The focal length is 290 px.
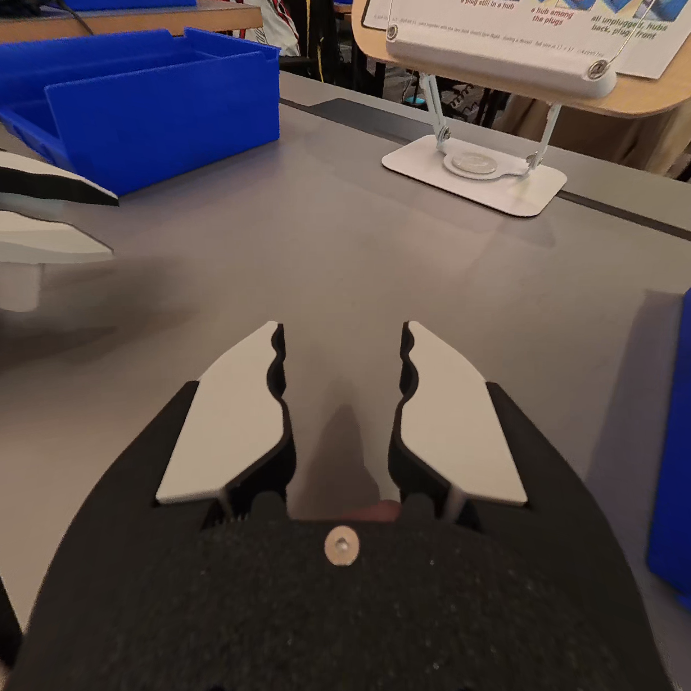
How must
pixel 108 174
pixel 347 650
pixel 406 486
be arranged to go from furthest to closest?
pixel 108 174 → pixel 406 486 → pixel 347 650

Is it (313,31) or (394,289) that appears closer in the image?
(394,289)

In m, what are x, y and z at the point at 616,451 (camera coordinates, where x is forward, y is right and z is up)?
(0.179, 0.167, -0.066)

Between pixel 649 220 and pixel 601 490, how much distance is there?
0.371m

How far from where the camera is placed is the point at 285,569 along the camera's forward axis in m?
0.046

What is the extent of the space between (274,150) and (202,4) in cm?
58.6

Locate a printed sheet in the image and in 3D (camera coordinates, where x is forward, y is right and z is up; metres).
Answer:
(560, 22), at (0.240, 0.178, 0.267)

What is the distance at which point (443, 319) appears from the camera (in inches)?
9.48

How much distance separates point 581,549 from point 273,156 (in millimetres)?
504

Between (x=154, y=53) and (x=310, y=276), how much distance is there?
1.592 ft

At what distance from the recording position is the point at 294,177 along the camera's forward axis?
386 mm

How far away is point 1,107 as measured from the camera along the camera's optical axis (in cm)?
35.2

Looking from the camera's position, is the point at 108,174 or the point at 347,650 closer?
the point at 347,650

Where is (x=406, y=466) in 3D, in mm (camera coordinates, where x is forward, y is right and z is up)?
(71, 15, -30)

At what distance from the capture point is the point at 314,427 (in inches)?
7.17

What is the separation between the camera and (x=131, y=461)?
0.218 feet

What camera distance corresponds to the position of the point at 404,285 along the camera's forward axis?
10.43 inches

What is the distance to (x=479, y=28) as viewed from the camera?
10.50 inches
